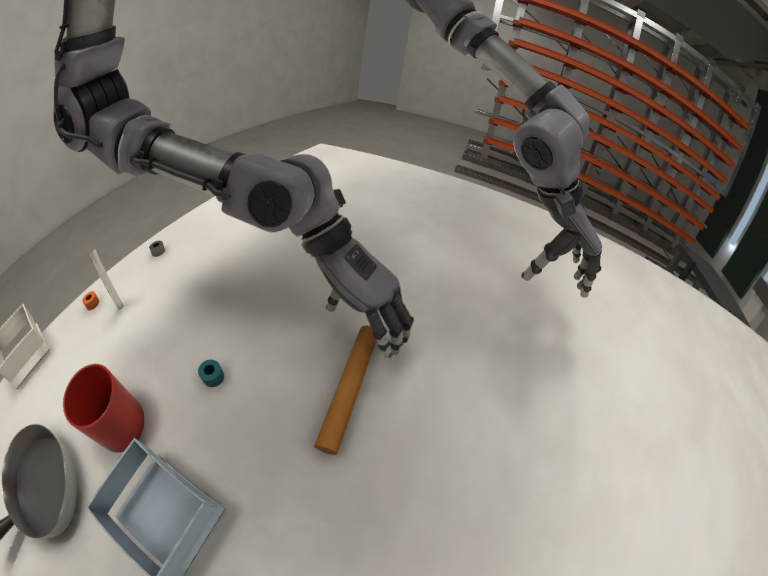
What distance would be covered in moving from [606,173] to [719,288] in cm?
568.5

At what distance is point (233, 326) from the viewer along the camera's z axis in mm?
454

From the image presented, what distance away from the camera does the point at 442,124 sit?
6.007 metres

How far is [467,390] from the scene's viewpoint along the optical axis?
0.430m

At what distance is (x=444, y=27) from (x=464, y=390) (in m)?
0.532

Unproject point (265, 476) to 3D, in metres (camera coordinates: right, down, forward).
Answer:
(-0.144, 0.229, 0.298)

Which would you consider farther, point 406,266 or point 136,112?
point 406,266

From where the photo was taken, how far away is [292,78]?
4.569 m

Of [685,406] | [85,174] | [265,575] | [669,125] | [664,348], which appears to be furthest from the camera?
[669,125]

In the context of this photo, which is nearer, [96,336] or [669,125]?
[96,336]

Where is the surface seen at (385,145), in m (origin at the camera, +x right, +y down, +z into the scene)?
(0.022, -2.052, 4.016)

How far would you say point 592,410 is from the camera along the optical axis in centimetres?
41.4

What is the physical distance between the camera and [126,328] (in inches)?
15.80

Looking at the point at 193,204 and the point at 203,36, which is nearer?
the point at 193,204

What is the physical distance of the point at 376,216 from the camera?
767 millimetres

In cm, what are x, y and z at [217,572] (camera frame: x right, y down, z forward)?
(-18.7, 32.0, 19.2)

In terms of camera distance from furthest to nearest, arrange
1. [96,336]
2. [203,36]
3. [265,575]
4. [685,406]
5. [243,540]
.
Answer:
[203,36] → [685,406] → [96,336] → [243,540] → [265,575]

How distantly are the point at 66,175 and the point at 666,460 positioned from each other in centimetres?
438.7

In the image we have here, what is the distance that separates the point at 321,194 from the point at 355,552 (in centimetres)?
40.5

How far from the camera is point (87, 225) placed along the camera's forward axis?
1890mm

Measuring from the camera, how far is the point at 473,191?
100.3cm

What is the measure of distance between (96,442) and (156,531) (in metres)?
0.142

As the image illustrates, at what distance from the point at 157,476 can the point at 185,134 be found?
174.21 inches
